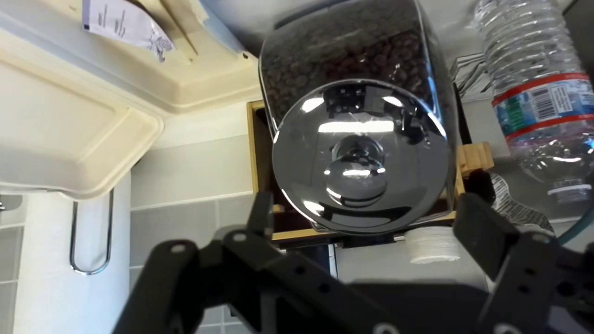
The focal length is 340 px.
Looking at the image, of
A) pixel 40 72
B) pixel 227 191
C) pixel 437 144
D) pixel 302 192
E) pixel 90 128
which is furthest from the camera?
pixel 227 191

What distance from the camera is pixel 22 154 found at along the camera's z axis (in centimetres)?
37.1

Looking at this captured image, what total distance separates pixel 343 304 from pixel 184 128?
1.675 ft

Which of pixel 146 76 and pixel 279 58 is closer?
pixel 279 58

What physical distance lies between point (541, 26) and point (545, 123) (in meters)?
0.084

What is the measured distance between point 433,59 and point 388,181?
95mm

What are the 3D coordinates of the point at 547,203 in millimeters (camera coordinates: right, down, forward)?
(333, 47, 456)

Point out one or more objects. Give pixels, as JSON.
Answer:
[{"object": "clear jar", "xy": [348, 51]}]

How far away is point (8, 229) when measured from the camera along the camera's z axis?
608 mm

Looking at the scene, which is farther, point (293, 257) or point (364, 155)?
point (364, 155)

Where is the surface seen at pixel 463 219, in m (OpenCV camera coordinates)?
(0.074, 0.023, 0.153)

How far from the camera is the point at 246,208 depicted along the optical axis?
578 millimetres

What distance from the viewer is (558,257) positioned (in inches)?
4.12

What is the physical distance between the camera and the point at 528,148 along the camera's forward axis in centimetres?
27.9

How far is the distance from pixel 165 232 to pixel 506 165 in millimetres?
556

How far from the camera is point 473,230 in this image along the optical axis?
0.144m

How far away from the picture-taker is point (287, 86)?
0.274 m

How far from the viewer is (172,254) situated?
0.339ft
